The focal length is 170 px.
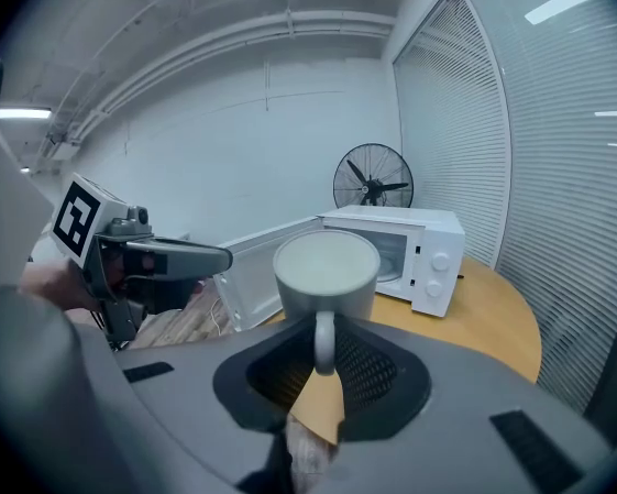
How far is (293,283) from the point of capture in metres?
0.114

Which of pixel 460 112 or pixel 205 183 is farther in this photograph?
pixel 205 183

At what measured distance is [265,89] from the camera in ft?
4.601

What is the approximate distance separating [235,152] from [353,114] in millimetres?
1364

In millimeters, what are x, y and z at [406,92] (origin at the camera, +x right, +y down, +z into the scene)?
(845, -1372, 974)

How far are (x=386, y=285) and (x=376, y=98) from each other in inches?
77.33

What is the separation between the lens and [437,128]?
768 millimetres

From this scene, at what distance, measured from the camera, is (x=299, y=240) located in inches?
5.53

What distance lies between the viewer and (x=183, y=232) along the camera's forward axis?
200.5 centimetres

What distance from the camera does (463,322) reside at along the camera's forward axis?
328 millimetres

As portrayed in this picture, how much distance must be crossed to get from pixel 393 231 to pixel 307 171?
148.7 cm

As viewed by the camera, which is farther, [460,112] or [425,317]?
[460,112]

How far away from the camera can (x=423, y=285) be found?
372 millimetres

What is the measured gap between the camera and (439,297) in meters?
0.347

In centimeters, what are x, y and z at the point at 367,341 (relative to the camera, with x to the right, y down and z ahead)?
(2.8, 4.7, 7.4)

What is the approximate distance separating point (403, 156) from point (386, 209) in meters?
1.198

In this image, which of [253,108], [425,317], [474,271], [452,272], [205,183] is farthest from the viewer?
[205,183]

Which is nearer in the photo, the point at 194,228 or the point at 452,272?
the point at 452,272

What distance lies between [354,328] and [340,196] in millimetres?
1583

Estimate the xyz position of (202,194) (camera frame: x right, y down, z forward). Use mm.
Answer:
(-1312, -626, 1835)

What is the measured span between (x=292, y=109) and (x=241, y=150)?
717mm

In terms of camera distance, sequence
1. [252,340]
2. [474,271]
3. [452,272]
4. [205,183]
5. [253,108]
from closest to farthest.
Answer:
[252,340], [452,272], [474,271], [253,108], [205,183]

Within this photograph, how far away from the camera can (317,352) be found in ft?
0.329
